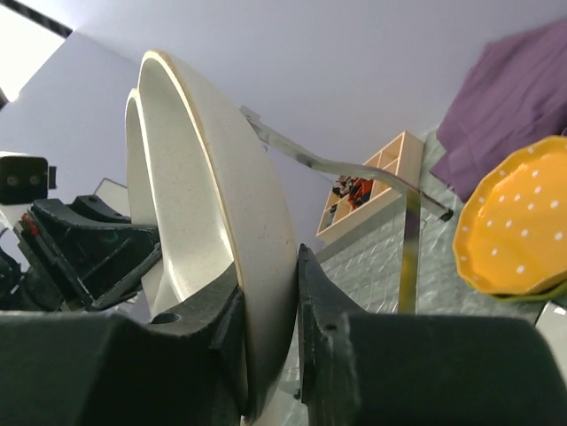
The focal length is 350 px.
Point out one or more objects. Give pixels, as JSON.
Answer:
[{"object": "cream plate", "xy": [213, 195]}]

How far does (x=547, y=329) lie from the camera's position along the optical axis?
324 mm

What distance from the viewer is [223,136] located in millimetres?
111

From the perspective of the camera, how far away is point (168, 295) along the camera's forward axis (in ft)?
0.811

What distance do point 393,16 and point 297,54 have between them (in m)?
0.223

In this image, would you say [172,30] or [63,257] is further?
[172,30]

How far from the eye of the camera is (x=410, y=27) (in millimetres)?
603

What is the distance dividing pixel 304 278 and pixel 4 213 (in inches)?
11.57

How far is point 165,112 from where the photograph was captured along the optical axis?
0.194 m

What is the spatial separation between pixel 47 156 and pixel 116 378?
0.987 meters

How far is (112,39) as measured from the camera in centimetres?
93.9

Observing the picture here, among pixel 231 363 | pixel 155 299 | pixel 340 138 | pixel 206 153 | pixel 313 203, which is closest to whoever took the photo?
pixel 231 363

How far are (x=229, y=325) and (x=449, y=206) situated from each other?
1.895ft

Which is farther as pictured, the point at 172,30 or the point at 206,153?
the point at 172,30

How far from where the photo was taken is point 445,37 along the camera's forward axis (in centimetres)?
59.5

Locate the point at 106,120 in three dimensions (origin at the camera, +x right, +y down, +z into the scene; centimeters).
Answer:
(-47.9, -23.7, 90.1)

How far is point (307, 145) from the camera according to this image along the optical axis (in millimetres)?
1004

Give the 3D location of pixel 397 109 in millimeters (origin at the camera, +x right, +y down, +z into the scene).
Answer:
(236, -225, 767)
